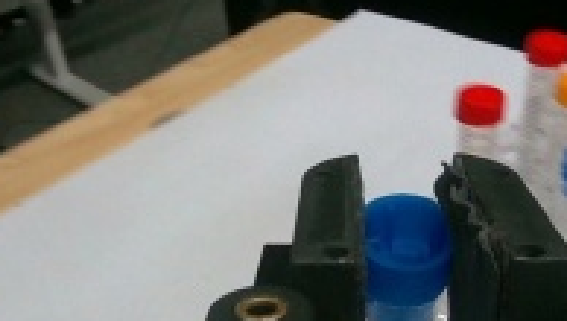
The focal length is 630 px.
<question>Is point (527, 208) located more distant from the camera compared to point (100, 176)? Yes or no?</question>
<answer>No.</answer>
<question>What is the depth value of point (159, 106)? Round it. Answer in a sentence.</question>
<answer>The distance between the camera and point (159, 106) comes out to 57cm.</answer>
<question>Find the depth of point (474, 304). Round it. Tell me briefly.</question>
<answer>Measured from the camera, point (474, 304) is 8cm away.</answer>
<question>At what distance from the camera does point (33, 83) appear? Round it. Answer in a sentence.</question>
<answer>Relative to the camera, point (33, 83) sits at a depth of 189cm.</answer>
<question>depth check: point (492, 13) beyond point (42, 185)? Yes or no?</question>
<answer>Yes.</answer>
